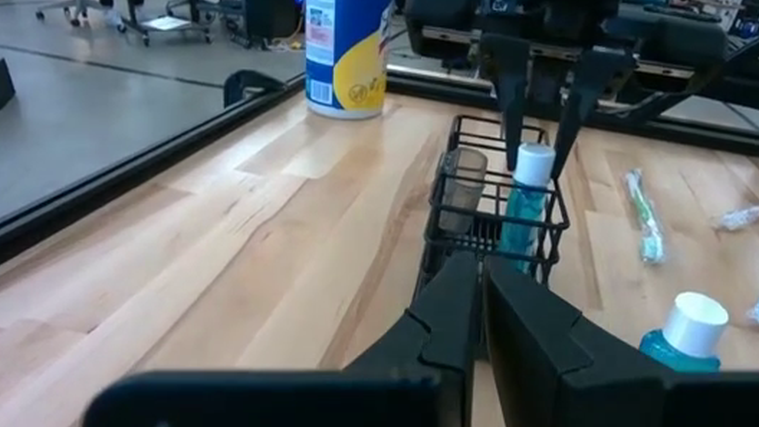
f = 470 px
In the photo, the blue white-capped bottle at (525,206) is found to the right of the gripper.
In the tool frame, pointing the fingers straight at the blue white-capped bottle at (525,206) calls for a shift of 4.4 cm to the right and 5.1 cm down.
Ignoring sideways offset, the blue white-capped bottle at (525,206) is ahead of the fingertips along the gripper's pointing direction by 17.2 cm.
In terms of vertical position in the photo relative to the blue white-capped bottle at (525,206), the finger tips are further down.
